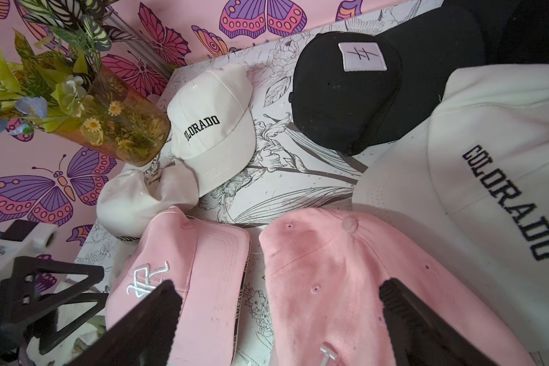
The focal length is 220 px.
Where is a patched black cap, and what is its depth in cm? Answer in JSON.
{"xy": [353, 110], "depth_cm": 23.8}
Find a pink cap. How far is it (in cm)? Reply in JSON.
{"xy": [334, 253], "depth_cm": 21.0}
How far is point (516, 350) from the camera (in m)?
0.133
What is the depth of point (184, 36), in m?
0.577
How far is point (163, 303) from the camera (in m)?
0.085
